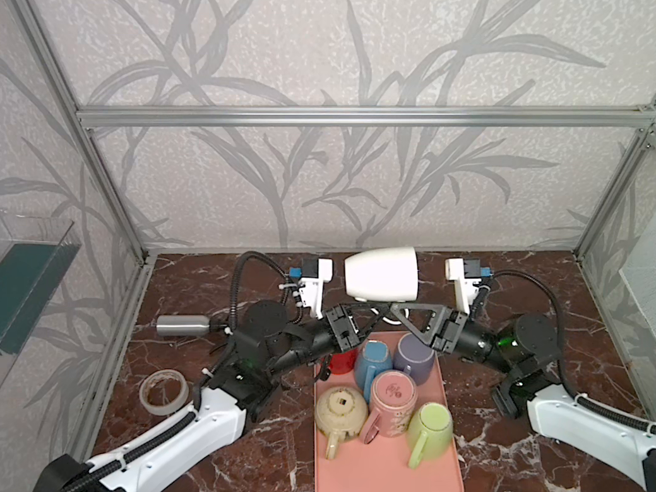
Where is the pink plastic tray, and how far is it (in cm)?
(432, 391), 98.2 cm
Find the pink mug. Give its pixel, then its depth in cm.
(393, 390), 85.6 cm
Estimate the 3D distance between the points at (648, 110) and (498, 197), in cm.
34.6
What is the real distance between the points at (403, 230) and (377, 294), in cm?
59.1
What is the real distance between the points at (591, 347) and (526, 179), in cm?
42.4
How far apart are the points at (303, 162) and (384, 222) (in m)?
0.272
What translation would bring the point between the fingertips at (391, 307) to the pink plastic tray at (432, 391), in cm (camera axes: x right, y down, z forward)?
11.7, 18.6, 27.6
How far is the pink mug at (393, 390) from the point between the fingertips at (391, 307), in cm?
21.8
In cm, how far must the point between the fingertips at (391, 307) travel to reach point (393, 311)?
1.1
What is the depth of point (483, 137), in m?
1.035
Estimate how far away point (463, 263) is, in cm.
68.6
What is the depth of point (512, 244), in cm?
128.1
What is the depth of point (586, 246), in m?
1.242
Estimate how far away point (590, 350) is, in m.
1.047
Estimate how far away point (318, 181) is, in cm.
112.1
